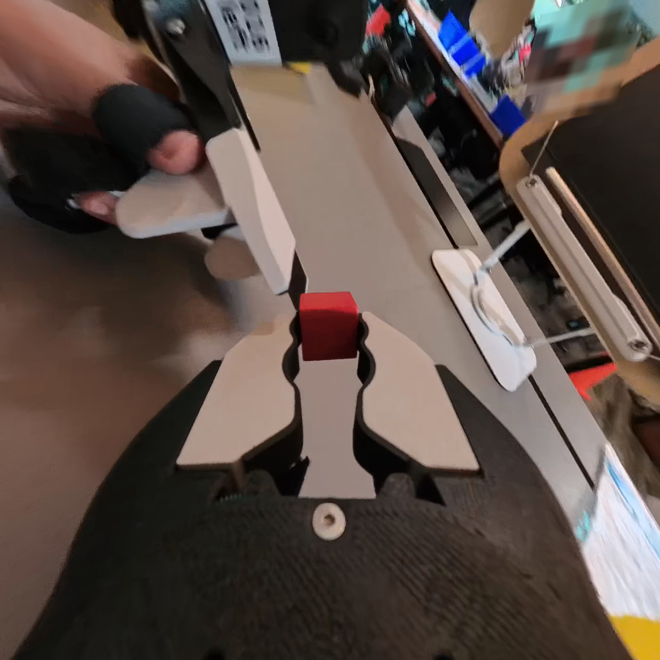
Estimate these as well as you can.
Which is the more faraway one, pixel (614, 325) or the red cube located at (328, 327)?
pixel (614, 325)
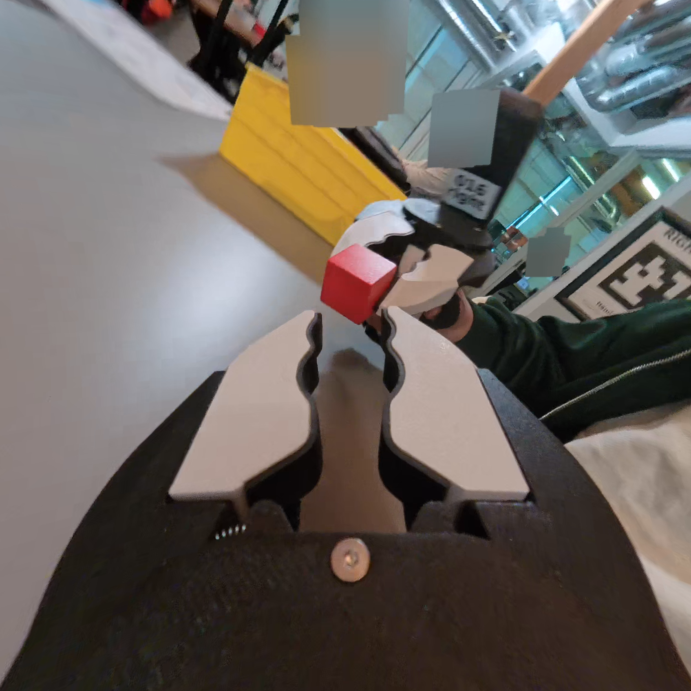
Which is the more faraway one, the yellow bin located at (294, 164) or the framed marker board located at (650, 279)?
framed marker board
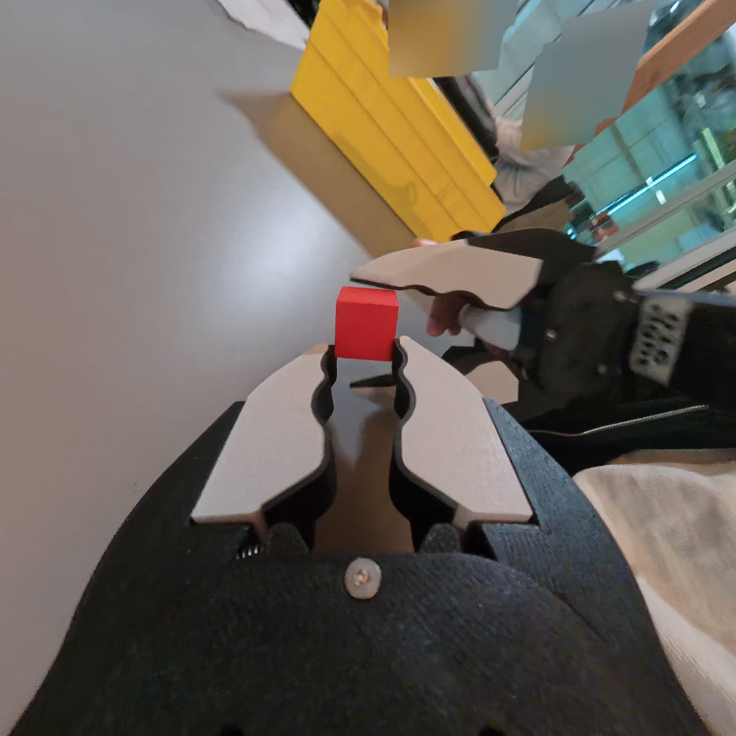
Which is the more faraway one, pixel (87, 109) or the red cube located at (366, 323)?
pixel (87, 109)
